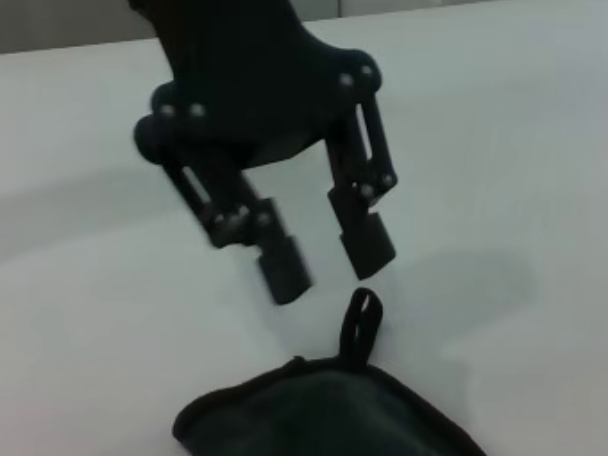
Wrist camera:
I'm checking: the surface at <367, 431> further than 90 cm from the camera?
nope
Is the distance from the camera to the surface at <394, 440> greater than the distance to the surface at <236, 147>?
yep
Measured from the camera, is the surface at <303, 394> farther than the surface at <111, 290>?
nope
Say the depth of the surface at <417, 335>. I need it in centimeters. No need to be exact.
49
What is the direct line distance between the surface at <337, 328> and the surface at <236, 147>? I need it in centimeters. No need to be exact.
16
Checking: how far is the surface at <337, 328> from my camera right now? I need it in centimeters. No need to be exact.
50
